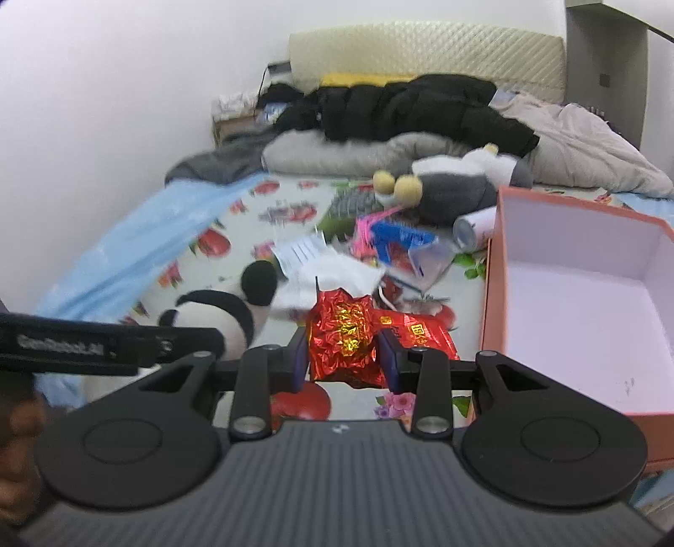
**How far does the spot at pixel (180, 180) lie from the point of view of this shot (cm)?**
94.5

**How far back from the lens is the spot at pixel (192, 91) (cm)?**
152.2

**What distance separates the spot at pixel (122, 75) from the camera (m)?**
1.070

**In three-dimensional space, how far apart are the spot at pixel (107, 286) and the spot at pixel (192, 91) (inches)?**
61.4

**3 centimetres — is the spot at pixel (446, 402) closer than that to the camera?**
nope

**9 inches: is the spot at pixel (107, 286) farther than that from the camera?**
yep

